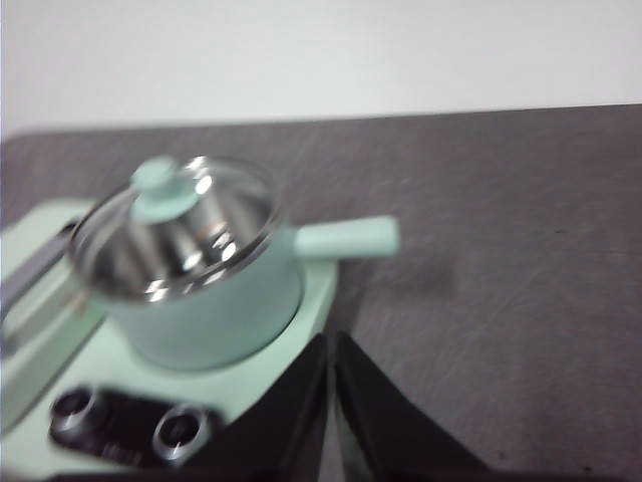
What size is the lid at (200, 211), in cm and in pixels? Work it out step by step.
Actual size ≈ 15.0 cm
Opposite edges: (75, 269), (269, 180)
Size in pixels = √((269 − 75)² + (269 − 180)²) = 213 px
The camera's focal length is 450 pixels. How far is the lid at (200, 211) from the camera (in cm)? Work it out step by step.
Distance = focal length × actual size / size in pixels = 450 × 15.0 / 213 = 31.7 cm
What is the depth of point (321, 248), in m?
0.337
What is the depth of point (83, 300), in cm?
37.3
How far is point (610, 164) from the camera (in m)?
0.544
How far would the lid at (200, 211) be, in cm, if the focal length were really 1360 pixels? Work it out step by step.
Distance = focal length × actual size / size in pixels = 1360 × 15.0 / 213 = 95.8 cm
